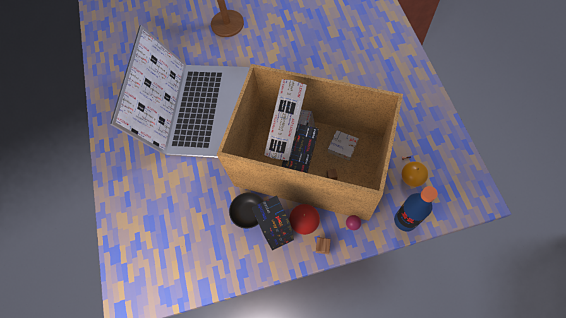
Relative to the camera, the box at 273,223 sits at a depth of 848 mm.
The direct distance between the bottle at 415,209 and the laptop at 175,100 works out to 763 mm.
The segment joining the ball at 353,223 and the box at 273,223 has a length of 245 mm.
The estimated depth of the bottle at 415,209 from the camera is 869 mm.
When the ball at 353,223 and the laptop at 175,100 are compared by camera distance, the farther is the laptop.
